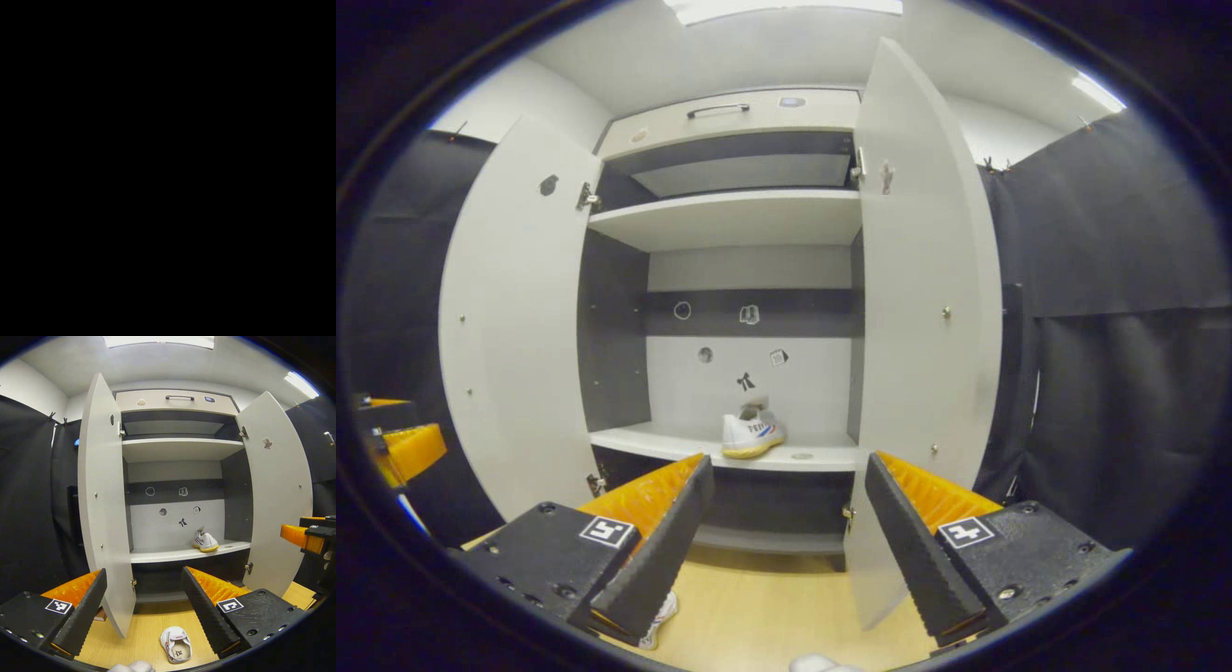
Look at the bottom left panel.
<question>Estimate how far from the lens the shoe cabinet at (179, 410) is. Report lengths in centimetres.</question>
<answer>43.7 centimetres</answer>
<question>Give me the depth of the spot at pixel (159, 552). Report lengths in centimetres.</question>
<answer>56.4 centimetres</answer>
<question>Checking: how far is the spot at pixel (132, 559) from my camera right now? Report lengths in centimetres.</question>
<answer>43.5 centimetres</answer>
